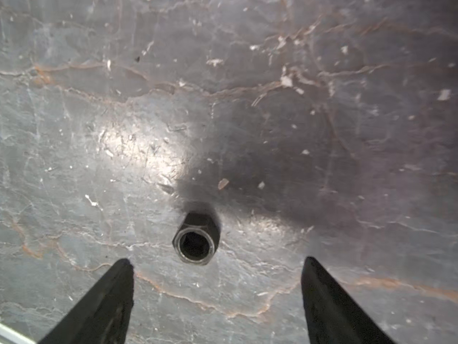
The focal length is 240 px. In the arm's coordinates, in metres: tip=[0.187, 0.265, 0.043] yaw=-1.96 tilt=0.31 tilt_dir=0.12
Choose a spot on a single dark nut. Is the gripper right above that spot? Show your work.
Single dark nut: pixel (195, 241)
Where the gripper would land: (223, 234)
Error right in the picture ≈ -0.014 m
Error up in the picture ≈ -0.005 m
Picture right, in the arm's axes = (cos(yaw), sin(yaw)) = (cos(-1.96), sin(-1.96)) = (-0.379, -0.925)
Picture up, in the arm's axes = (-sin(yaw), cos(yaw)) = (0.925, -0.379)
Move = error right × picture right + error up × picture up = -0.014 × (-0.379, -0.925) + (-0.005) × (0.925, -0.379) = (0.001, 0.015) m
Goal = tip + move = (0.187, 0.265) + (0.001, 0.015) = (0.188, 0.280) m
Distance to move = √(0.001² + 0.015²) = 0.015 m
Lined up (within 0.02 m)? 0.015 < 0.02, so yes
